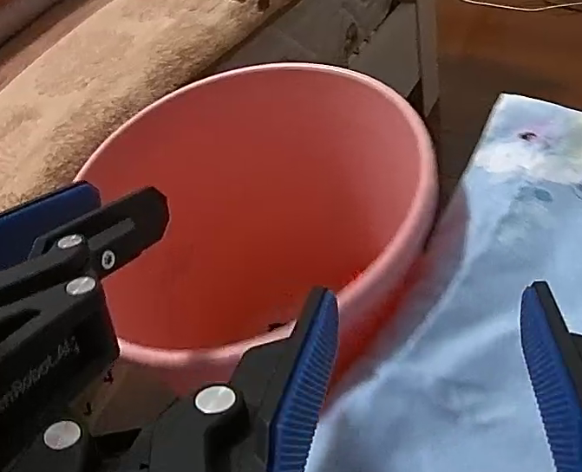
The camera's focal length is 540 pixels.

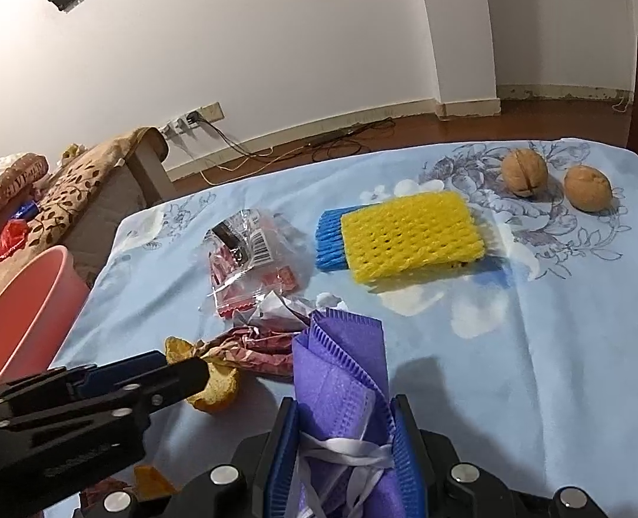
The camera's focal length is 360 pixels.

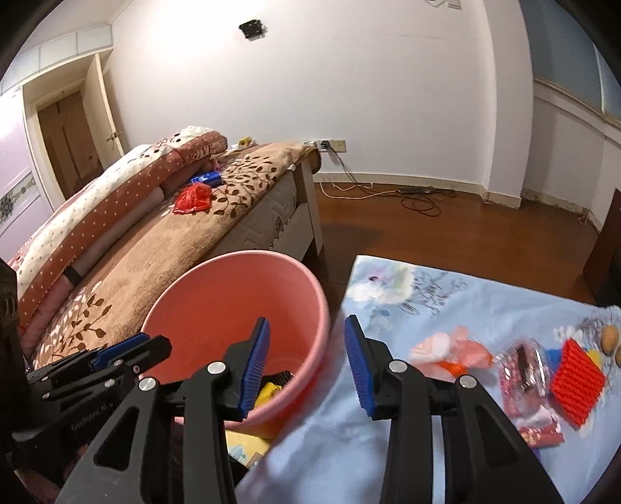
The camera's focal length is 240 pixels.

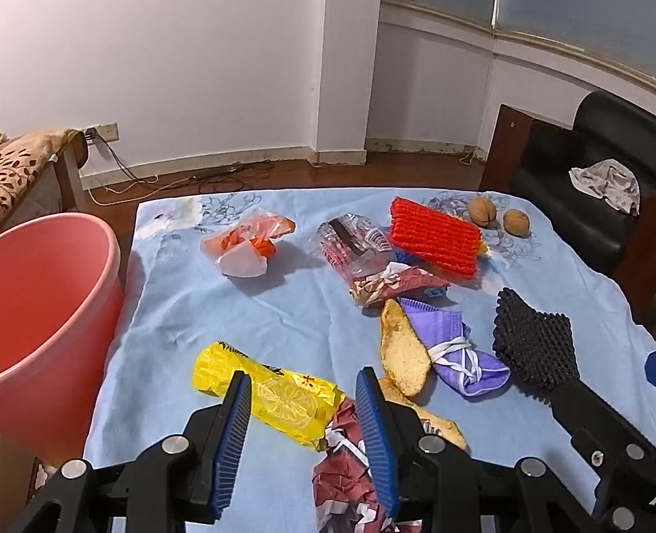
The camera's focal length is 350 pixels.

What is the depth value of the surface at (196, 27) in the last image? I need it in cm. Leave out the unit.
124.6
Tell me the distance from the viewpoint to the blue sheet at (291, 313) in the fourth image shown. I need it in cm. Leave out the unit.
26.7
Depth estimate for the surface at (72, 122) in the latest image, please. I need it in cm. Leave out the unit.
125.6
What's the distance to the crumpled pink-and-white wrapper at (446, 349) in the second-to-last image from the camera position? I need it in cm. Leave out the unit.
16.3
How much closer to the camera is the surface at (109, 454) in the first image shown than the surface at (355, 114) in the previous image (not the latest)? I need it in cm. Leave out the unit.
122.1
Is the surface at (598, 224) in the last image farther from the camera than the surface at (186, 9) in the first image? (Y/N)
Y
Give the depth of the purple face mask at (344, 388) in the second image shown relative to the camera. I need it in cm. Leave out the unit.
10.9
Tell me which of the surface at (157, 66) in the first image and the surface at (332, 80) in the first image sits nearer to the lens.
surface at (332, 80) in the first image
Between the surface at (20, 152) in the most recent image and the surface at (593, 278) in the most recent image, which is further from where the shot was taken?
surface at (20, 152) in the most recent image
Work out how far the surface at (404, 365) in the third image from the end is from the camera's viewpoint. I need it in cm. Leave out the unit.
17.0
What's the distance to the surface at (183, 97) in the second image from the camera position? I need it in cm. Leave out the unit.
156.6
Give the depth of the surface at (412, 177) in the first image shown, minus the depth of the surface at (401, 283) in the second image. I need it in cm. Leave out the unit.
6.6
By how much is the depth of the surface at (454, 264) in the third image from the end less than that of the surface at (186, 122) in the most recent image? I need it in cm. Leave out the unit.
130.9
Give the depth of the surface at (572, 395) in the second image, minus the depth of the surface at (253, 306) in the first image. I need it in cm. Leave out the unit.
-35.8
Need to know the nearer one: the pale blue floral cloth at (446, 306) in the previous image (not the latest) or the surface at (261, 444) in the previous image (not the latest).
pale blue floral cloth at (446, 306) in the previous image (not the latest)
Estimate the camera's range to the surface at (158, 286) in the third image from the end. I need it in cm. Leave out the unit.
28.2
